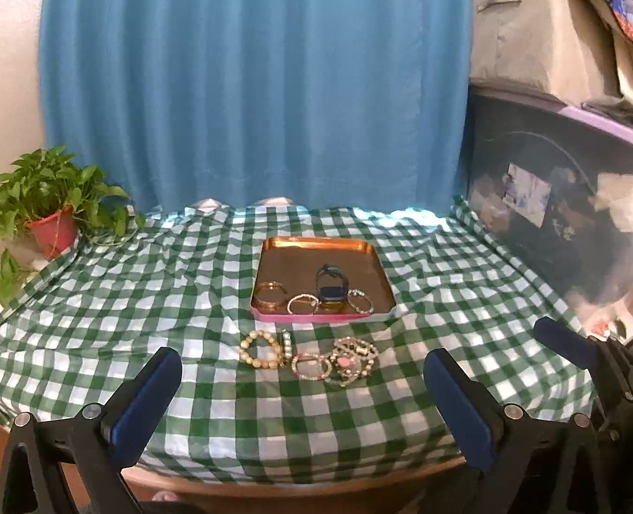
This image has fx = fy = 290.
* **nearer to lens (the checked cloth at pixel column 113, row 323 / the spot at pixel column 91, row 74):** checked cloth at pixel column 113, row 323
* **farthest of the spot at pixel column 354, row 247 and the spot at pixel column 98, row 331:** spot at pixel column 354, row 247
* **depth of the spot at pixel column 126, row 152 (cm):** 60.7
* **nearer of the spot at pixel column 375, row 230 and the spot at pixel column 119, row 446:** spot at pixel column 119, row 446
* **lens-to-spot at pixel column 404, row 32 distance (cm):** 52.8
